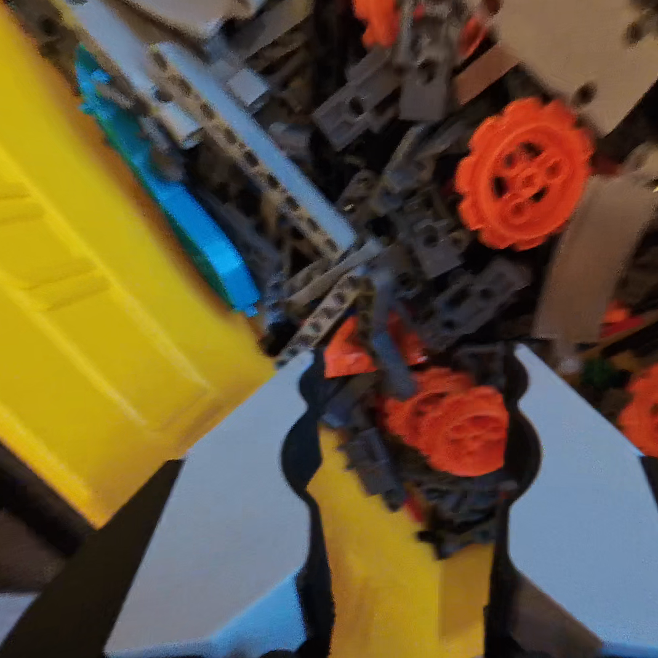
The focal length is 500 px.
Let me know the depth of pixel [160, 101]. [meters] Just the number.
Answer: 0.161
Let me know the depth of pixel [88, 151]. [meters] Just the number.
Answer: 0.185
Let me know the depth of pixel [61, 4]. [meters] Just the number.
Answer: 0.162
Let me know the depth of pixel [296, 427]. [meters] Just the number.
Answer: 0.101
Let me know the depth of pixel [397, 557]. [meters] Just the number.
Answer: 0.195
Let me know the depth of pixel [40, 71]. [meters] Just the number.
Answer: 0.188
